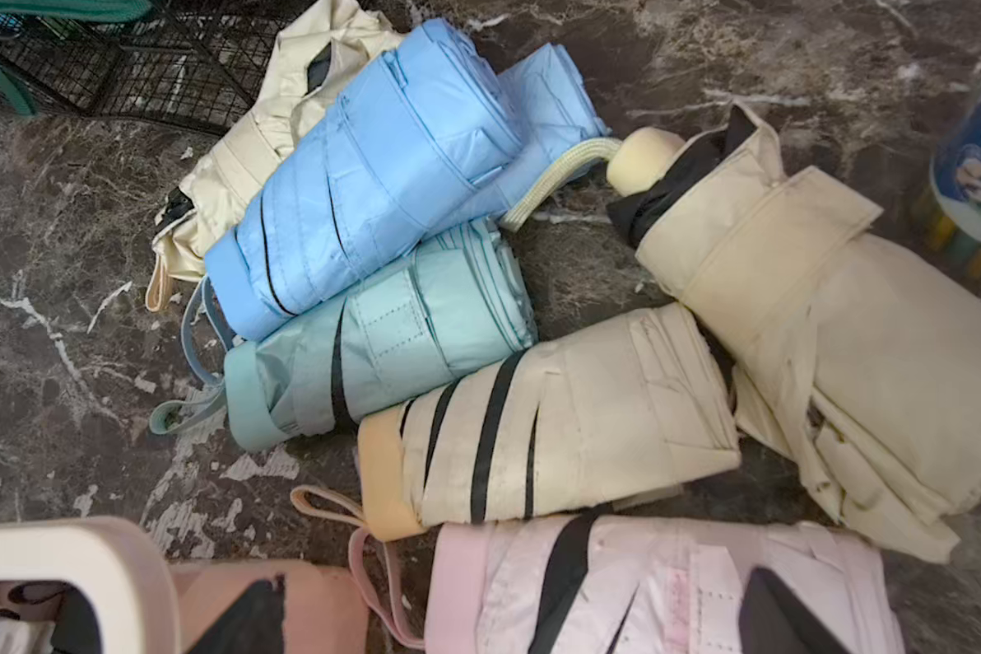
**Question:** What's the length of the vector from the blue umbrella located at (383, 178) to the pink umbrella located at (683, 623)? Answer in millimeters. Reply in plain English.
**Answer:** It's about 188mm.

**Question:** which is nearer, the pink umbrella located at (683, 623) or the teal umbrella located at (383, 330)
Reply in plain English.
**Answer:** That would be the pink umbrella.

**Question:** Guess how far the blue umbrella located at (383, 178) is from the lens. Answer in millimeters. Reply in plain English.
**Answer:** About 234mm.

**Question:** What distance separates the striped umbrella located at (551, 417) from the camera? Answer in millimeters. Reply in plain English.
**Answer:** Maybe 211mm.

